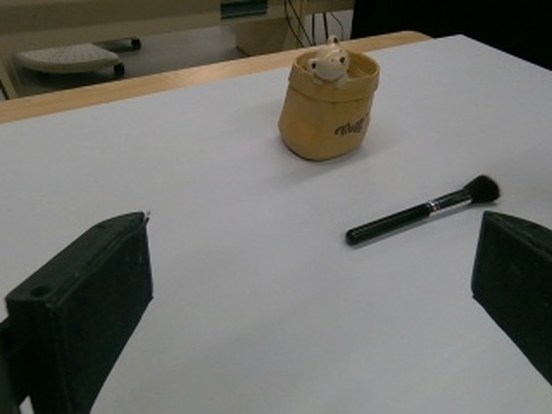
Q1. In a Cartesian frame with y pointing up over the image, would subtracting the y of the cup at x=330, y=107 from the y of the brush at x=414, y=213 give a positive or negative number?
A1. negative

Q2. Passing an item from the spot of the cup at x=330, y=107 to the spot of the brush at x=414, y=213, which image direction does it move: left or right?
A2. right

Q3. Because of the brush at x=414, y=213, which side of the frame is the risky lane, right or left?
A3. right

